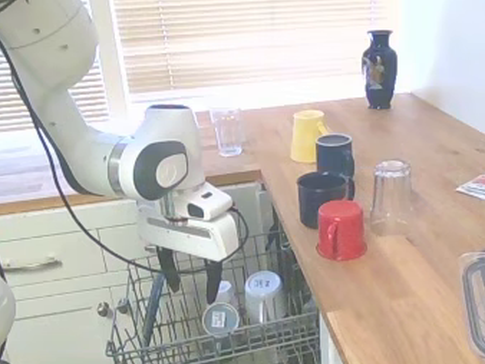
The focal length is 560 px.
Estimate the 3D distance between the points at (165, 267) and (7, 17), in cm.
53.2
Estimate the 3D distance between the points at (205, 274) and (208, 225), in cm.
11.0
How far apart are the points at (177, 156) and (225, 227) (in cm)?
14.6
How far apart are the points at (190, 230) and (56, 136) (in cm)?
25.9
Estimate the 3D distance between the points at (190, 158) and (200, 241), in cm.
14.3
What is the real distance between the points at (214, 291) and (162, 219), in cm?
15.4
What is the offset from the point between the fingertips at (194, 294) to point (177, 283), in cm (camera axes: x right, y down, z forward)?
-3.5, -1.8, 1.7
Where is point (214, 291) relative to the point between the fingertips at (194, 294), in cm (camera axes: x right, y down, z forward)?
4.1, -1.1, -3.2
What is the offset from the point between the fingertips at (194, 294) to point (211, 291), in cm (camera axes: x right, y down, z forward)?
3.7, -1.3, -4.1
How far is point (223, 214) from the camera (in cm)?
91.9
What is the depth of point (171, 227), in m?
0.961
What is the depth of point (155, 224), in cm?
97.8
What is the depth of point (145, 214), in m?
0.983
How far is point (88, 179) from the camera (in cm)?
83.5
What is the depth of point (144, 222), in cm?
99.3
